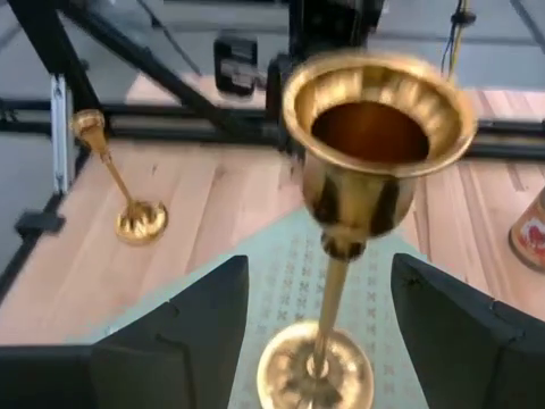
distance camera the surface at x=355, y=84
Answer:
87 mm
From the camera, how far is the surface at x=245, y=47?
Answer:
314 mm
Work out how far the surface at x=527, y=281 is from the camera's viewpoint.
Answer:
403 mm
Using depth, how far is the surface at x=392, y=138 from the surface at x=245, y=47?
Answer:
262 mm
Which one is farther, camera-wise: the surface at x=483, y=330 or the surface at x=74, y=365?
Answer:
the surface at x=483, y=330
